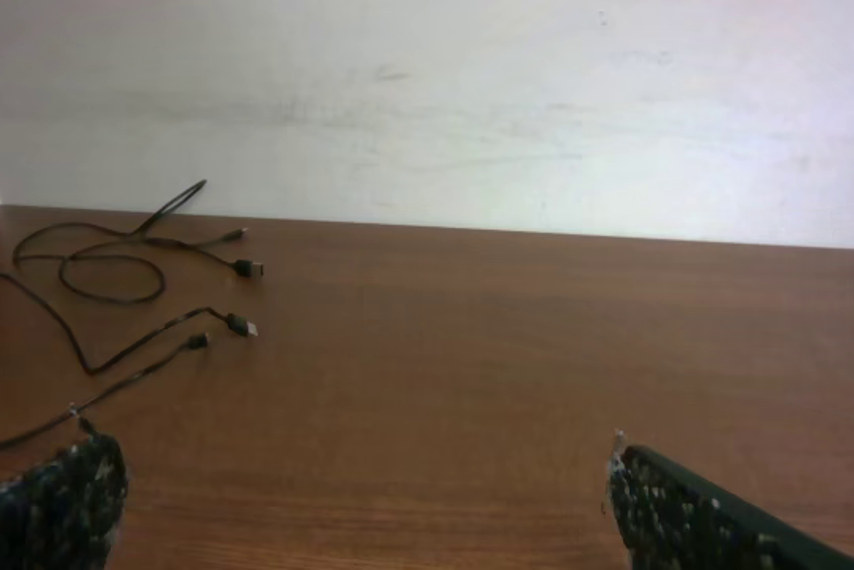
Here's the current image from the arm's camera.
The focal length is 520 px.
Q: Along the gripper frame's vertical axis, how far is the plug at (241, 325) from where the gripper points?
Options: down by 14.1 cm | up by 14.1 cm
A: down by 14.1 cm
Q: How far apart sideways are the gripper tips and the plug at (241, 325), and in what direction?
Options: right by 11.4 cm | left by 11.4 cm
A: left by 11.4 cm
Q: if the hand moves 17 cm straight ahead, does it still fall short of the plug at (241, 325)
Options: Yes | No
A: Yes
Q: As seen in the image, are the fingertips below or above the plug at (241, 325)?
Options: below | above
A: below
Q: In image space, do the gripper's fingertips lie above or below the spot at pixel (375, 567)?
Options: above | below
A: above
